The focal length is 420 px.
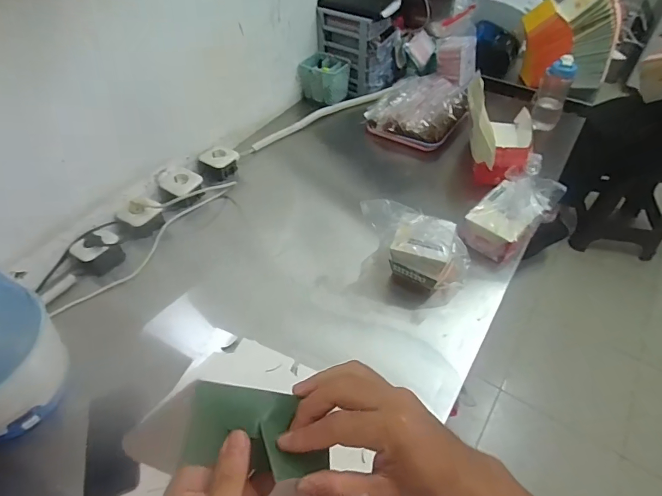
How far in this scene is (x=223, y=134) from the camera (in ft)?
3.809

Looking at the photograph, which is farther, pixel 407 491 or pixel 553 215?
pixel 553 215

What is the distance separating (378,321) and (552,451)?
44.59 inches

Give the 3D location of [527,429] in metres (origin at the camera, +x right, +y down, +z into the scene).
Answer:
(0.737, 0.678, 1.589)

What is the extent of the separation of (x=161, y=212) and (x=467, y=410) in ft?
3.543

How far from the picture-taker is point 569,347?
1.688 metres

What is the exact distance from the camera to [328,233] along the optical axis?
1.201 metres

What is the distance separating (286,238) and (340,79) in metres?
0.495

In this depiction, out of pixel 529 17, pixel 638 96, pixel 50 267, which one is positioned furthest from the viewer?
pixel 638 96

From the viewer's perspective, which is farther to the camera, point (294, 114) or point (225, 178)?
point (294, 114)

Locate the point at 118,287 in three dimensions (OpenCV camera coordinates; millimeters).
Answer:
(-470, 87, 934)

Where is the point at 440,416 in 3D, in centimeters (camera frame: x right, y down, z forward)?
(17.7, 27.0, 68.3)

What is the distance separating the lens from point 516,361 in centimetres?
165.5

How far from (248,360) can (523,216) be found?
24.96 inches

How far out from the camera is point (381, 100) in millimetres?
1270

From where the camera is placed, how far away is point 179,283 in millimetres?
986

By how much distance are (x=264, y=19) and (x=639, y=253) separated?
73.15 inches

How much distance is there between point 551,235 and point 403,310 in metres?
1.160

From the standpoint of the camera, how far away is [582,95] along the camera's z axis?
4.274ft

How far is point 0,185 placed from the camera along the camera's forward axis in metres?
0.746

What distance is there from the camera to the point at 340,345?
2.660ft

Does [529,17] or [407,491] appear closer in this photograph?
[407,491]

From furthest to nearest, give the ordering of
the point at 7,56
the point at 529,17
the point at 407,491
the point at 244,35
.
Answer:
the point at 529,17
the point at 244,35
the point at 7,56
the point at 407,491
